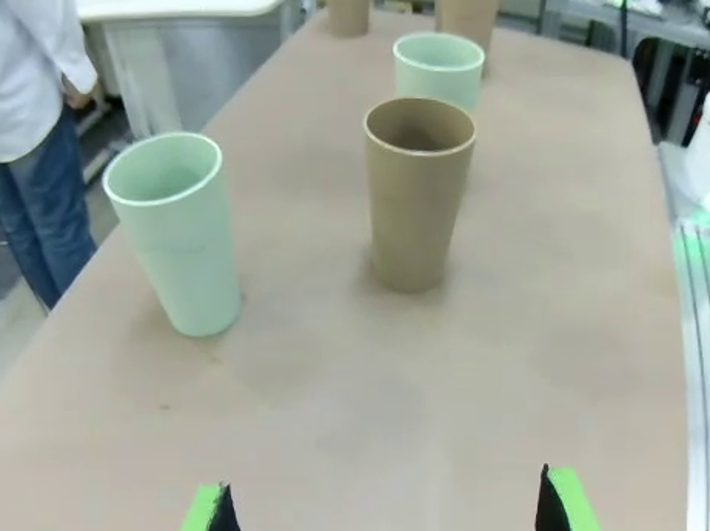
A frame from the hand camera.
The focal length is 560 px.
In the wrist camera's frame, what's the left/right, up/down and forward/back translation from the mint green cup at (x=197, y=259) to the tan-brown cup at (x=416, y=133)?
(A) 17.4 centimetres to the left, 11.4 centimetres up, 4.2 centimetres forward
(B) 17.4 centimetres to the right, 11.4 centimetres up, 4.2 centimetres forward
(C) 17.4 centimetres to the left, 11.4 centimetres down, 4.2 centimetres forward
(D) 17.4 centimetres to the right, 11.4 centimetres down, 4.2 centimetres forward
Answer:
(B) 17.4 centimetres to the right, 11.4 centimetres up, 4.2 centimetres forward
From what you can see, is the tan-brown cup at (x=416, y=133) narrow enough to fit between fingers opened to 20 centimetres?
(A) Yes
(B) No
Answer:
(A) Yes
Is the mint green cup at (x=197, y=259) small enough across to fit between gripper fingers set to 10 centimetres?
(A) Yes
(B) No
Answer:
(A) Yes
